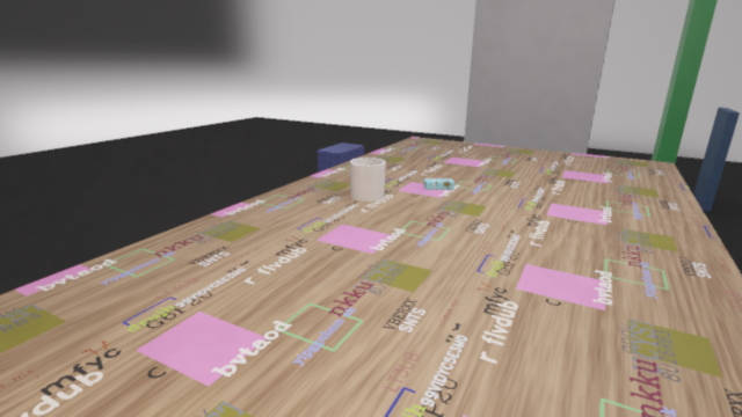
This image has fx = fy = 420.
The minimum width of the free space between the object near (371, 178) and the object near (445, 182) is 10.8 cm.
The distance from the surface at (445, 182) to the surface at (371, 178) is 19.8 cm.
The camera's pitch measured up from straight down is 70 degrees.
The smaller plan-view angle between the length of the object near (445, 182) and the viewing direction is 87 degrees.
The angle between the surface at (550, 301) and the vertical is 90 degrees.
